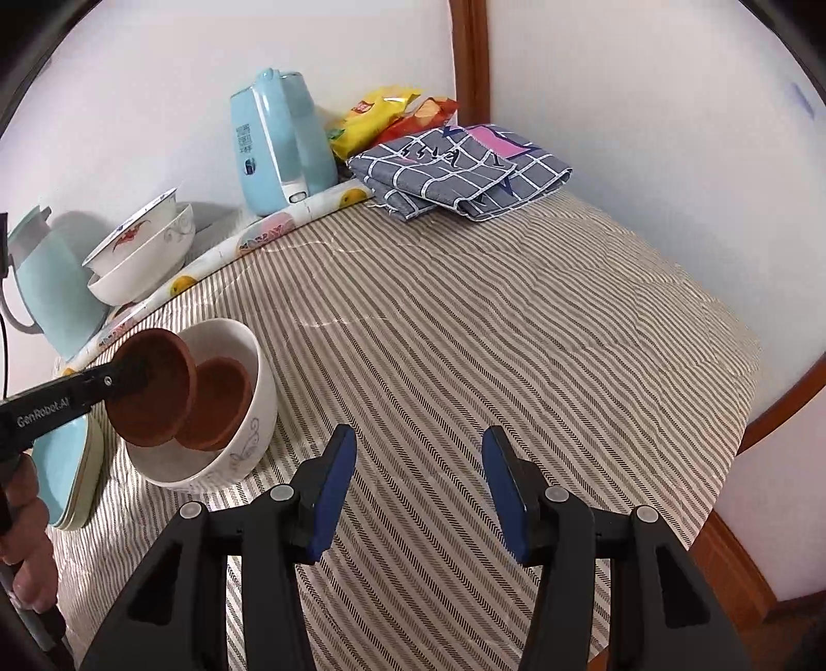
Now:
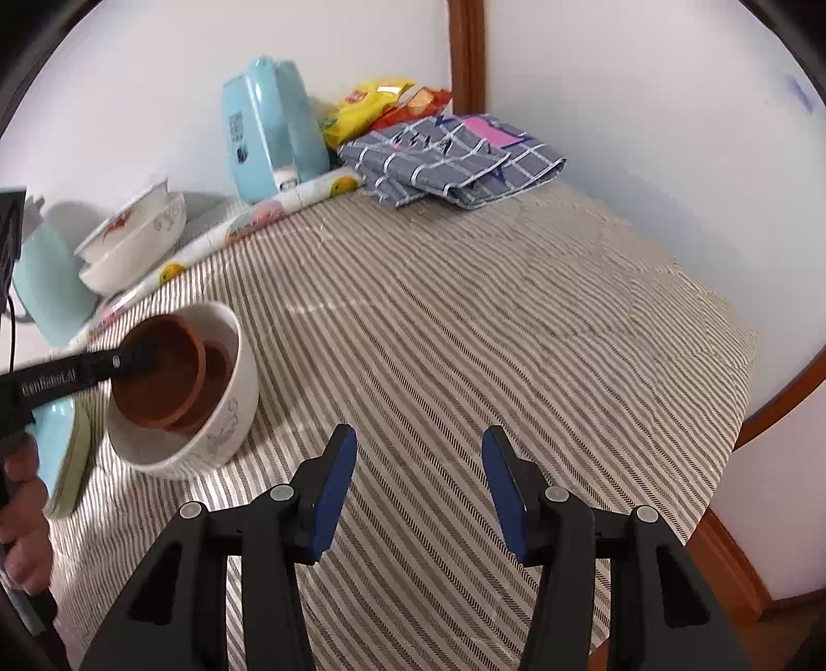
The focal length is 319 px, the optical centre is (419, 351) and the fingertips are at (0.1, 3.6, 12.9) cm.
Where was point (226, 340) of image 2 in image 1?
[244, 358]
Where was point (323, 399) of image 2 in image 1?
[341, 415]
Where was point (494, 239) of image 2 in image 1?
[503, 252]
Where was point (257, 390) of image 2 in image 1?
[276, 407]
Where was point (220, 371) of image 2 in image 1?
[237, 389]
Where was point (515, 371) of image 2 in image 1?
[526, 386]
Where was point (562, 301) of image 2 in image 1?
[570, 315]
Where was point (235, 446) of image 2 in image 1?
[255, 462]
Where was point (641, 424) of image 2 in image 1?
[646, 434]
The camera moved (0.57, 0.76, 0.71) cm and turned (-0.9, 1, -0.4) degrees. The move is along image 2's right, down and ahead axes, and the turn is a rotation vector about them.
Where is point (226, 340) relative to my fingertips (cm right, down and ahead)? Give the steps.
Same point in image 1: (244, 358)
Lens distortion: too large to triangulate
Depth ≈ 18.4 cm
Right of the camera ≈ -12.8 cm
Down from the camera ≈ -0.7 cm
Offset = (right, down, depth) - fingertips = (-12.8, -0.7, 18.4) - (0.1, 3.6, 12.9) = (-12.9, -4.3, 5.5) cm
Would closing now pinch that exact spot? no
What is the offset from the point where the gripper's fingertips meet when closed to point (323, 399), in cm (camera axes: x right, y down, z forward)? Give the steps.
Same point in image 1: (341, 415)
Lens distortion: small
Without the rotation = (341, 415) rotated by (0.9, -1, 0.4) degrees = (335, 410)
Disparity in x = 335 - 323 = 12 px
Pixels from centre = 335 - 419 = -84 px
Depth = (focal length * move right - pixels from centre * move ahead) / disparity = (319 * 0.57 - (-84) * 0.71) / 12 = (181.83 - (-59.64)) / 12 = 241.47 / 12 = 20.1 cm
Right of the camera ≈ -6.3 cm
Down from the camera ≈ 3.2 cm
Offset = (right, down, depth) - fingertips = (-6.3, 3.2, 20.1) - (0.1, 3.6, 12.9) = (-6.4, -0.4, 7.2) cm
Would closing now pinch that exact spot? no
